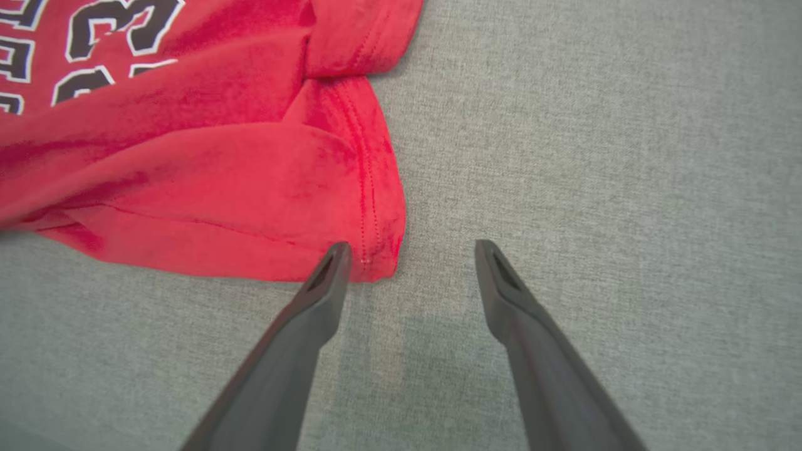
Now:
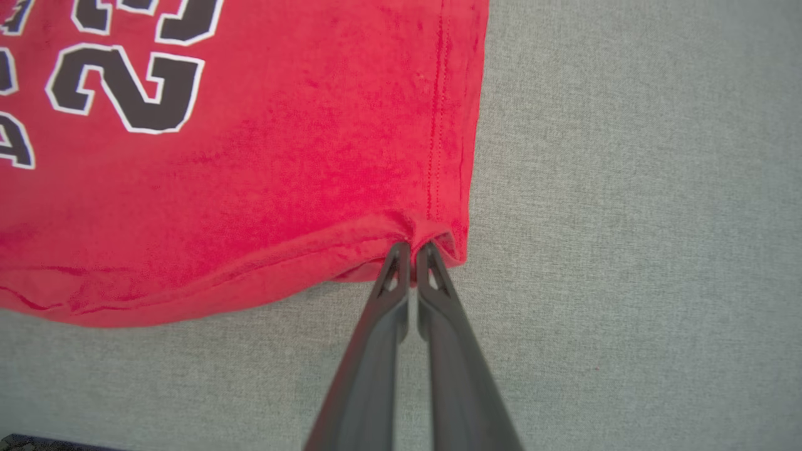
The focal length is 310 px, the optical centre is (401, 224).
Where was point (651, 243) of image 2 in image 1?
out of view
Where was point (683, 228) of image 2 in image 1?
out of view
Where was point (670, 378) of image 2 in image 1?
out of view
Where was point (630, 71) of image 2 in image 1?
out of view
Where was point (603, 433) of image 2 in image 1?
out of view
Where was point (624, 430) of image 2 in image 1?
out of view
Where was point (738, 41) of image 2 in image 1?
out of view
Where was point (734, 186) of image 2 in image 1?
out of view
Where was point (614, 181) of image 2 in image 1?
out of view
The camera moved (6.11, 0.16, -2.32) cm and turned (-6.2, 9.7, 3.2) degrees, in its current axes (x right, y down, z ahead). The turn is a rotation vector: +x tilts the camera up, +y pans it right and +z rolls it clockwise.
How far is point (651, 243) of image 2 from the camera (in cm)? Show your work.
Match in image 1: out of view, so can't triangulate
Estimated depth: about 18.3 cm
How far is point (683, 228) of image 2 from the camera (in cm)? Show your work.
Match in image 1: out of view, so can't triangulate
Estimated depth: about 18.6 cm
